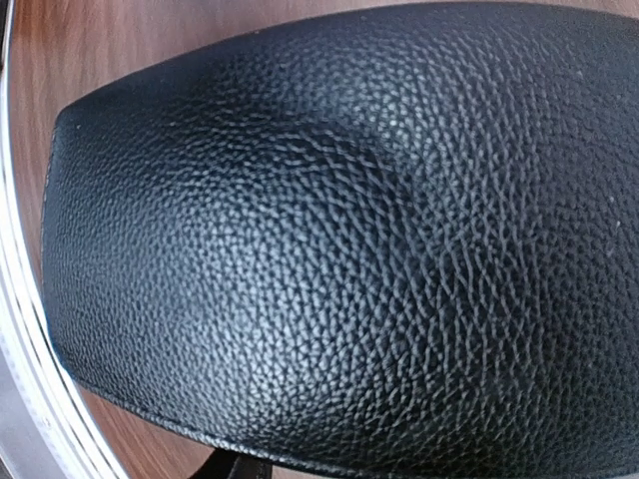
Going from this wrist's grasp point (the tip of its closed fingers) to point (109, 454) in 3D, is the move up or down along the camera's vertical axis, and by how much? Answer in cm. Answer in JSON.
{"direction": "down", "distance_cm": 8.8}

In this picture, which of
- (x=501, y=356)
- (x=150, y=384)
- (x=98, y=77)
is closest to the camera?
(x=501, y=356)

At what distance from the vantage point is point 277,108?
0.204 ft

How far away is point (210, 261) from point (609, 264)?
7.7 cm

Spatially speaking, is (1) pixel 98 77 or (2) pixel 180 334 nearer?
(2) pixel 180 334

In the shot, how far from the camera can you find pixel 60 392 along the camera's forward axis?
0.548 feet

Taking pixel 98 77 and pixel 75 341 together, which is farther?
pixel 98 77

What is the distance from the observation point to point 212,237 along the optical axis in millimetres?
65

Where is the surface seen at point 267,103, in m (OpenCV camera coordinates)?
(-0.011, -0.027, 0.063)

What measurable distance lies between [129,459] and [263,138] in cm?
20.7

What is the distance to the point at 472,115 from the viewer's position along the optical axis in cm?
5.3

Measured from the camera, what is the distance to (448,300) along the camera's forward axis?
2.11 inches

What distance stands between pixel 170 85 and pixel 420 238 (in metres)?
0.067

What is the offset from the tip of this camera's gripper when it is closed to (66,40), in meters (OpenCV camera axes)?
(-0.145, -0.164, 0.035)

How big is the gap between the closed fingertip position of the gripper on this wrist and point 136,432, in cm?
12.5

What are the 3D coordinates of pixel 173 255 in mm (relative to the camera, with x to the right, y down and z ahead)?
(-33, 4, 68)

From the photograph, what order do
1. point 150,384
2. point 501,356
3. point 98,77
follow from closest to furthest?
point 501,356 < point 150,384 < point 98,77

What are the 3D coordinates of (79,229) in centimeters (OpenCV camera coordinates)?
(-7.0, -0.2, 8.0)

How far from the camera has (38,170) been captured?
143mm

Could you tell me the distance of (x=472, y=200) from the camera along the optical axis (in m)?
0.052

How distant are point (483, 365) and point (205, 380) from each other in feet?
0.185

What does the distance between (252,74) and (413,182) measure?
40 millimetres

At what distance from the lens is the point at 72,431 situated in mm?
172

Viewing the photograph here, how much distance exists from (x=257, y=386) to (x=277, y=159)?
0.147ft

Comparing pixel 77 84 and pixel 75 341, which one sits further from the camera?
pixel 77 84

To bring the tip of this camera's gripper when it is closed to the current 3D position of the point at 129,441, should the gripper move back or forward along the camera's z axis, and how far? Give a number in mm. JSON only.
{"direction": "forward", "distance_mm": 54}

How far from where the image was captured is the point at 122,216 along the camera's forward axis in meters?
0.073
